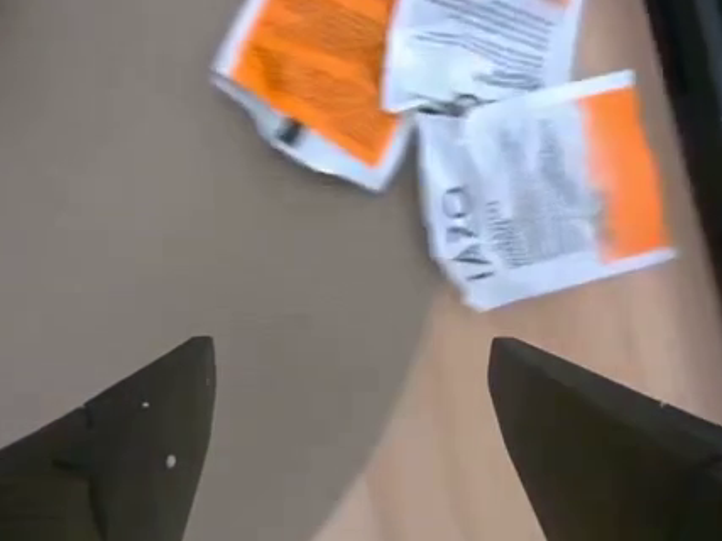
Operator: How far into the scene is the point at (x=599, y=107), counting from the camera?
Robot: about 18.7 centimeters
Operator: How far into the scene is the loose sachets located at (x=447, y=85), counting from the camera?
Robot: about 17.5 centimeters
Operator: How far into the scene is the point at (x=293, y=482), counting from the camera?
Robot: about 17.2 centimeters
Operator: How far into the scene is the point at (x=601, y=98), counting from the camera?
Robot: about 18.7 centimeters
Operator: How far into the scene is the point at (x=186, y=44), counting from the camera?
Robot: about 16.8 centimeters
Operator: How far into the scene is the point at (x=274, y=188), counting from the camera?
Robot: about 17.2 centimeters
